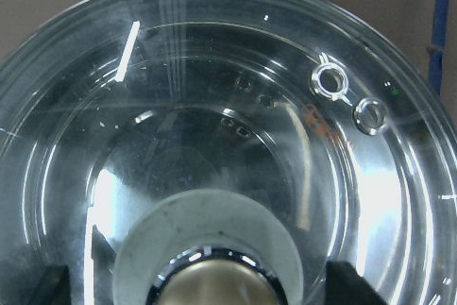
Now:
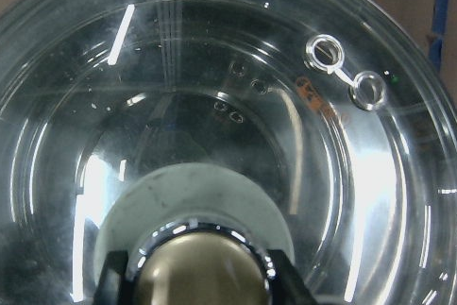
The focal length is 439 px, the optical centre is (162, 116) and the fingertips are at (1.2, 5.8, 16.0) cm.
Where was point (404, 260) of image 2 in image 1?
[409, 276]
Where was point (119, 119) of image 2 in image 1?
[127, 137]
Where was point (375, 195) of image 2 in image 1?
[380, 213]
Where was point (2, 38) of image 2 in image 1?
[19, 67]
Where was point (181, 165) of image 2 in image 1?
[195, 191]
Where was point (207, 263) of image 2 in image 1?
[222, 289]
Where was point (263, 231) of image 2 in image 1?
[274, 254]
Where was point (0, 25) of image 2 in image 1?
[18, 56]
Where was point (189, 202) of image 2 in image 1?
[202, 227]
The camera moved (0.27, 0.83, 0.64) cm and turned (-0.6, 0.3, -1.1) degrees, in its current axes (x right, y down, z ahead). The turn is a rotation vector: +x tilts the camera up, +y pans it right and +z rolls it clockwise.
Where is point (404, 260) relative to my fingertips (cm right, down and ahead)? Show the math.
Match in image 1: (409, 276)
Lens distortion: small, but there's too little parallax to triangulate reliably
Estimated depth ~ 20.3 cm
Right of the camera = (x - centre x) * depth / focal length = (404 - 162) * 20.3 / 439 = 11.2 cm
Down from the camera = (y - centre y) * depth / focal length = (260 - 116) * 20.3 / 439 = 6.7 cm
Offset = (right, down, depth) - fingertips = (11.2, 6.7, 20.3) - (1.2, 5.8, 16.0) = (10.0, 0.9, 4.3) cm
Is that point where the fingertips would close? no
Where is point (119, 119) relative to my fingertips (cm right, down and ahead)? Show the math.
Match in image 1: (127, 137)
Lens distortion: small
Corrected for the turn = (127, 137) rotated by (0.6, -0.3, 1.1) degrees = (124, 132)
Shift in y = 132 - 119 = 13 px
Pixels from centre = 132 - 116 = 16 px
Depth = (focal length * move down - pixels from centre * move ahead) / shift = (439 * 0.83 - 16 * 0.64) / 13 = (364.37 - 10.24) / 13 = 354.13 / 13 = 27.2 cm
Right of the camera = (x - centre x) * depth / focal length = (119 - 162) * 27.2 / 439 = -2.7 cm
Down from the camera = (y - centre y) * depth / focal length = (119 - 116) * 27.2 / 439 = 0.2 cm
Offset = (right, down, depth) - fingertips = (-2.7, 0.2, 27.2) - (1.2, 5.8, 16.0) = (-3.9, -5.6, 11.2) cm
Is that point where the fingertips would close? no
